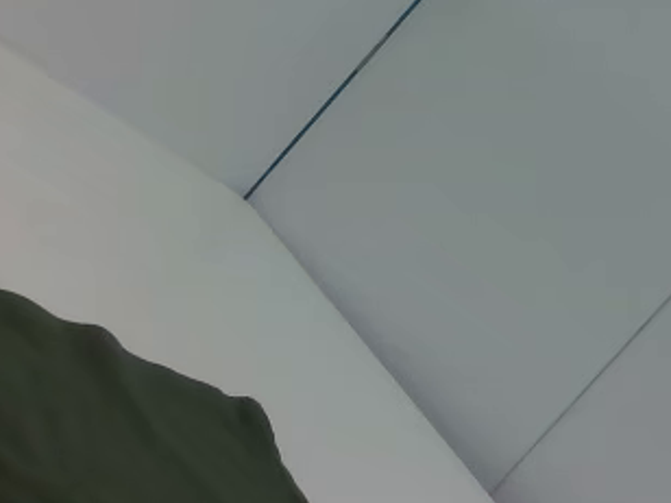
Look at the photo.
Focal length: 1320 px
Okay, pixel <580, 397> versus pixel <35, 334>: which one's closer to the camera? pixel <35, 334>
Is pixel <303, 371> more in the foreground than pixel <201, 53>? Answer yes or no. yes
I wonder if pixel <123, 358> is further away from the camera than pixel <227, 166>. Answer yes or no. no
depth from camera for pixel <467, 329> around 110.5 cm
